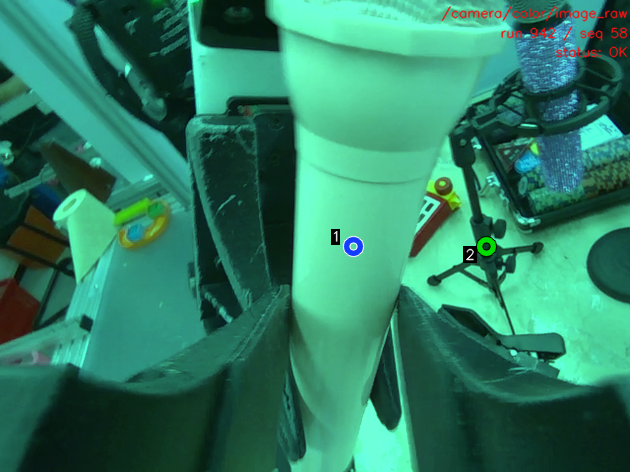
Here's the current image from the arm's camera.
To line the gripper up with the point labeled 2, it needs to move 6.5 inches to the right.
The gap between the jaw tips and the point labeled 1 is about 1.8 inches.
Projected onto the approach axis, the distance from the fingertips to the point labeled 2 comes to 9.8 inches.
